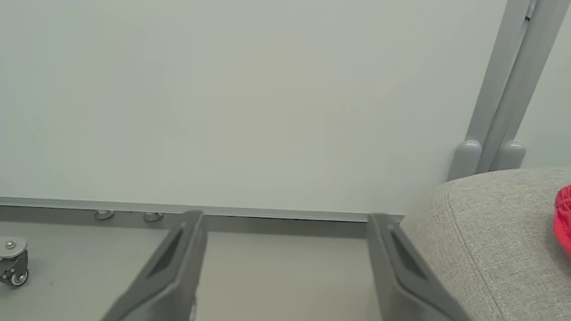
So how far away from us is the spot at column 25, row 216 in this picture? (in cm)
80.6 centimetres
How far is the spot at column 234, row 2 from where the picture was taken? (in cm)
54.5 centimetres
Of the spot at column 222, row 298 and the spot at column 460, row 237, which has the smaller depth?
the spot at column 460, row 237
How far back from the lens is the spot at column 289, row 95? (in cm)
60.9 centimetres
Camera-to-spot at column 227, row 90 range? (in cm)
60.8 centimetres
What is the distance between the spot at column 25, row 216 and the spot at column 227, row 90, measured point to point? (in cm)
53.9 centimetres
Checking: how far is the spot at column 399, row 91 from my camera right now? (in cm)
60.0 centimetres
